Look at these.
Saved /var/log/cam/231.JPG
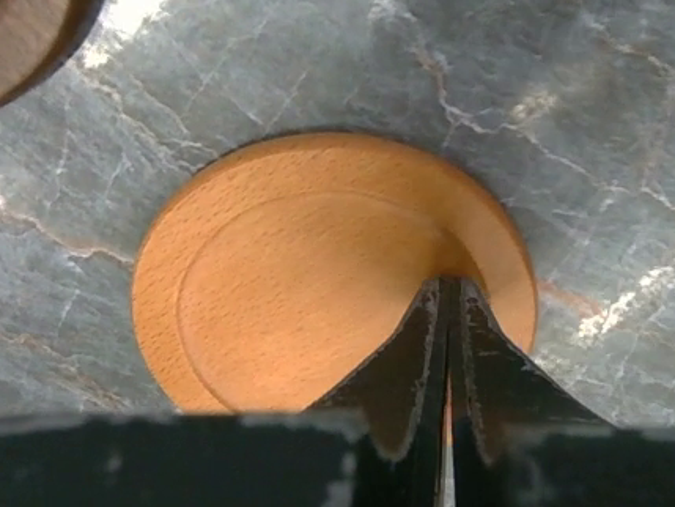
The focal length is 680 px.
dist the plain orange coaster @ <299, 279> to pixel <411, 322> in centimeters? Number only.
3.7
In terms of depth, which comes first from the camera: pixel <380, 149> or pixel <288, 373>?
pixel <380, 149>
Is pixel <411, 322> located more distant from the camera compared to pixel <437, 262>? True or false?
False
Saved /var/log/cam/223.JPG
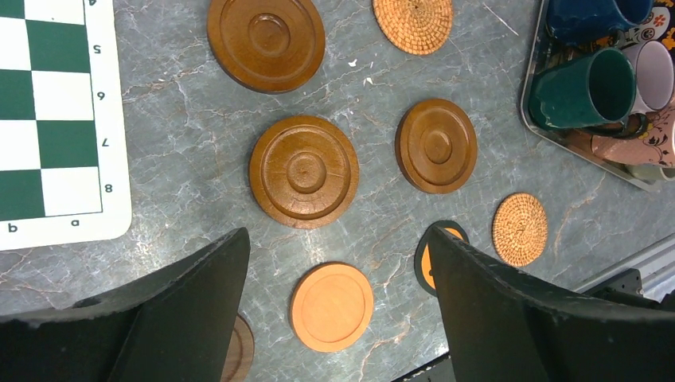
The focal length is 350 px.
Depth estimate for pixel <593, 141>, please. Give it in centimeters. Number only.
51.2
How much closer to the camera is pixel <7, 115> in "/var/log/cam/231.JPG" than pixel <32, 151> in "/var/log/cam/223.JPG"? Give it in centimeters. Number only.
11.3
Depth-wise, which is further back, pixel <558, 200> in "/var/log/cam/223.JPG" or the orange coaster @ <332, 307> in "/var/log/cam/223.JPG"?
pixel <558, 200> in "/var/log/cam/223.JPG"
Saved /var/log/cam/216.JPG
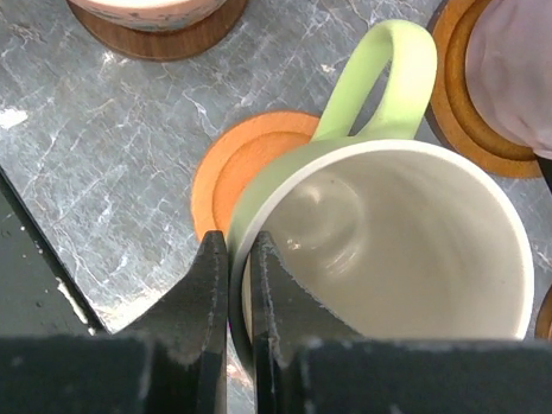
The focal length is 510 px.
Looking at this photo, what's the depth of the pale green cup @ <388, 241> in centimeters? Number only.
17.9
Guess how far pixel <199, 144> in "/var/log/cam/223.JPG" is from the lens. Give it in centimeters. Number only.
30.4
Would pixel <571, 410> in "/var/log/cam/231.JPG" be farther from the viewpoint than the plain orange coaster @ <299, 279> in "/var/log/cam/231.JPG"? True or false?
False
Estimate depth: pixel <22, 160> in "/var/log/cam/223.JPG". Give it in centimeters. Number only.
25.5
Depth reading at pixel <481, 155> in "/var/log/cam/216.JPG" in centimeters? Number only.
26.0
